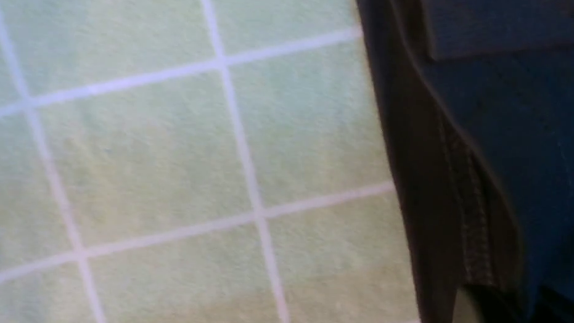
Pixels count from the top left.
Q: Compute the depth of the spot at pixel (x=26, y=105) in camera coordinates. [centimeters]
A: about 13 centimeters
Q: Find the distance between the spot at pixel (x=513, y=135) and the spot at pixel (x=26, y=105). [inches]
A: about 4 inches
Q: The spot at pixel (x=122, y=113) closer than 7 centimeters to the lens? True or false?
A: false
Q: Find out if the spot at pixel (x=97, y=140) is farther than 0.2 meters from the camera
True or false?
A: false
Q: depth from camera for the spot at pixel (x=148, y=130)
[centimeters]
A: about 14 centimeters
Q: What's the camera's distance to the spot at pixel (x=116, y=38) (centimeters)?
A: about 13 centimeters
